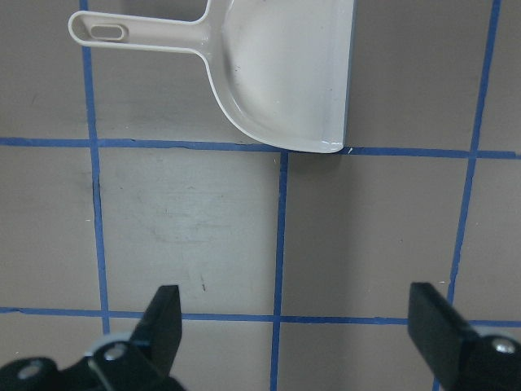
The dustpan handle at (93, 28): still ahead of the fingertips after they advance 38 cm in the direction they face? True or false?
false

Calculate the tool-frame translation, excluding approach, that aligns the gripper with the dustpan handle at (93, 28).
18.7 cm to the left, 15.3 cm up

